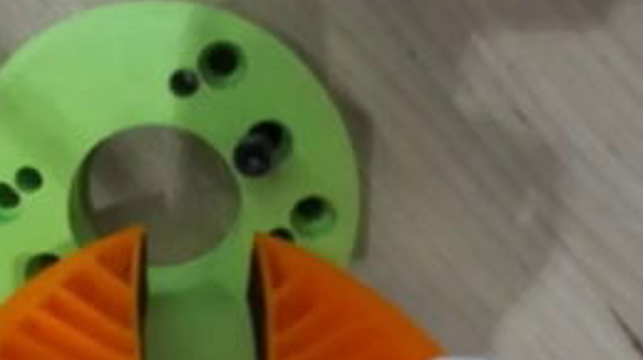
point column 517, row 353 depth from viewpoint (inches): 9.1
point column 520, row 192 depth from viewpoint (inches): 8.8
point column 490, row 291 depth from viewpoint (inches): 9.0
